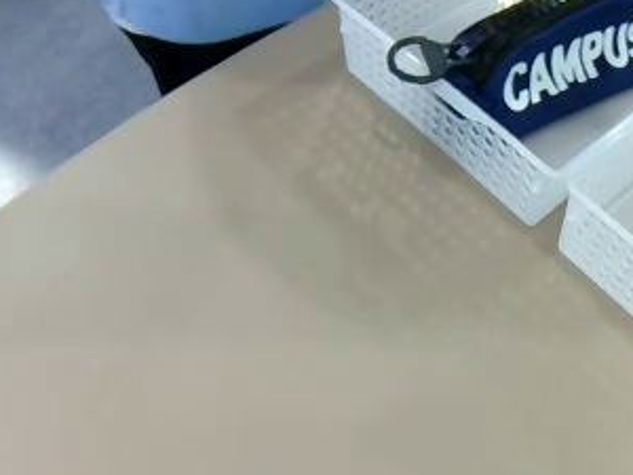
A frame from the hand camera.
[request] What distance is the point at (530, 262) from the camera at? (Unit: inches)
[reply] 19.2
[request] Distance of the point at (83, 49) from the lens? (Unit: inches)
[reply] 75.1
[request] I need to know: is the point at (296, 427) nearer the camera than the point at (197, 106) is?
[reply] yes
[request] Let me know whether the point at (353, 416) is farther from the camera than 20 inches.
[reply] no
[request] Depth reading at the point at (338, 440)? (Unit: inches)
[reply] 17.0
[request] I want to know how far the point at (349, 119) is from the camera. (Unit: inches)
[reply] 21.9
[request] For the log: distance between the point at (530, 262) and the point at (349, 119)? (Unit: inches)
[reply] 6.7
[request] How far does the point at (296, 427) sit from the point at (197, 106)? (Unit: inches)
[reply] 10.1
